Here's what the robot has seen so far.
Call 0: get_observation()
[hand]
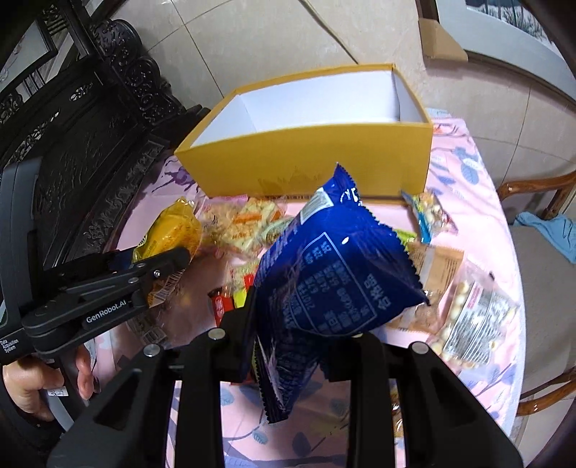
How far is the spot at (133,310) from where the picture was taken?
About 9.5 cm
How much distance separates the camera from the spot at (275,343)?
About 8.2 cm
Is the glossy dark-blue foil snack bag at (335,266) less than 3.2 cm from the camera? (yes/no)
No
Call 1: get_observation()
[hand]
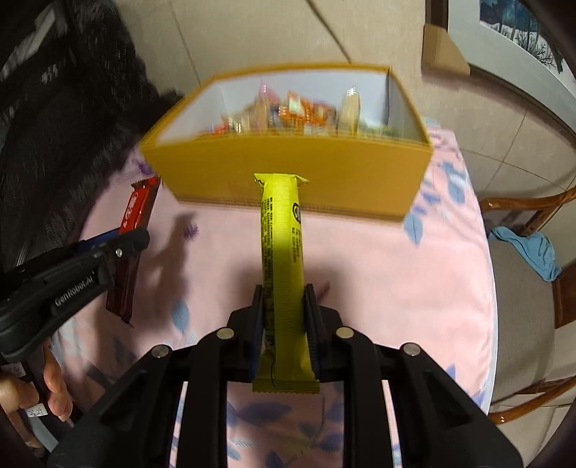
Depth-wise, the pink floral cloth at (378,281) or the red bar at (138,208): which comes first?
The red bar
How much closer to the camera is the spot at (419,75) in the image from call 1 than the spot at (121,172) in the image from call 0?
11.8 cm
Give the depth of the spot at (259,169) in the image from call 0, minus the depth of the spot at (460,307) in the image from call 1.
8.7 cm
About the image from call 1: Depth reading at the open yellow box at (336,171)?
About 19.7 cm
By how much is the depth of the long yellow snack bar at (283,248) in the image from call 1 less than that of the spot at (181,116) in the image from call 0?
31.8 cm
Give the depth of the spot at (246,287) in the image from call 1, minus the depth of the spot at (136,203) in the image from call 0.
-22.4 cm
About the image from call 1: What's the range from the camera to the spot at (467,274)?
About 19.1 cm
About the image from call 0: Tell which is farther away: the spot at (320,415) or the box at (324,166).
The box at (324,166)
